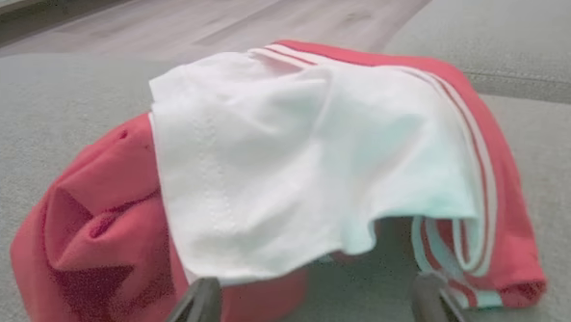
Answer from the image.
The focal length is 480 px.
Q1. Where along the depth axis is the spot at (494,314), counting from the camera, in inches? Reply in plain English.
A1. Seen from the camera, the spot at (494,314) lies at a depth of 6.3 inches.

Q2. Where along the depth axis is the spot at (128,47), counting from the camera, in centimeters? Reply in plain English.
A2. The depth of the spot at (128,47) is 190.3 centimeters.

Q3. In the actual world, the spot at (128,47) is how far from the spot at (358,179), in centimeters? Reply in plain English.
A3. A straight line from the spot at (128,47) to the spot at (358,179) would be 190.5 centimeters long.

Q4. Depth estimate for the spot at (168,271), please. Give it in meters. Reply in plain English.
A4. The depth of the spot at (168,271) is 0.150 meters.

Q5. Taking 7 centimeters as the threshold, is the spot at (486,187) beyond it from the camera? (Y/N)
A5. Y

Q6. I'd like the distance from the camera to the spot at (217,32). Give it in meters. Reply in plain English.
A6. The spot at (217,32) appears at a camera distance of 1.990 meters.

